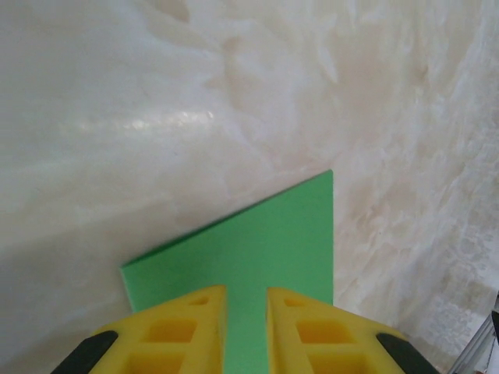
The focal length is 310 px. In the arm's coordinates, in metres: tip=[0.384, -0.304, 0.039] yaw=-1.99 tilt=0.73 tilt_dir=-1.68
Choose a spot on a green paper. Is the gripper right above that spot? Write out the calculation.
Green paper: pixel (269, 234)
Spot straight below the gripper: (210, 275)
Gap right in the image ≈ 0.028 m
Gap up in the image ≈ 0.008 m
Image right, in the arm's axes = (cos(yaw), sin(yaw)) = (cos(-1.99), sin(-1.99)) = (-0.407, -0.913)
Image up, in the arm's axes = (-sin(yaw), cos(yaw)) = (0.913, -0.407)
Move = gap right × image right + gap up × image up = 0.028 × (-0.407, -0.913) + 0.008 × (0.913, -0.407) = (-0.004, -0.029) m
Target = tip + move = (0.384, -0.304) + (-0.004, -0.029) = (0.380, -0.333) m
Length of the move = √((-0.004)² + (-0.029)²) = 0.029 m
Lined up (within 0.02 m)? 0.029 ≥ 0.02, so no
